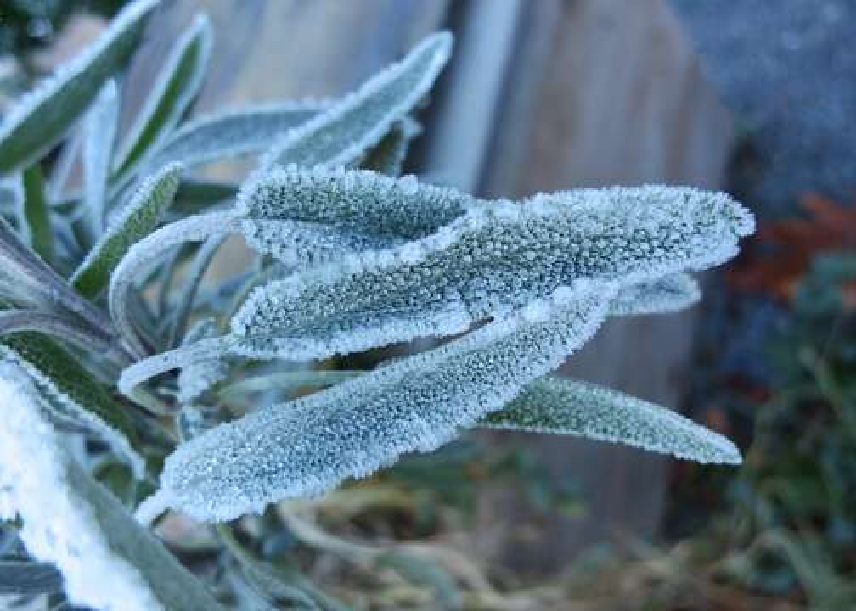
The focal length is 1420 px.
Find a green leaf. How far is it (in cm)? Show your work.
Pixel: (374, 413)
Edges: (140, 515), (605, 314)
Size in pixels = √((605 - 140)² + (515 - 314)²) = 507 px
Physical size ≈ 6.0 cm
Distance from the camera = focal length × physical size / size in pixels = 1420 × 6.0 / 507 = 16.8 cm
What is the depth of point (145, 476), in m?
0.215
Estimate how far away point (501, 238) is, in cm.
16.0
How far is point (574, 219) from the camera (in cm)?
15.9
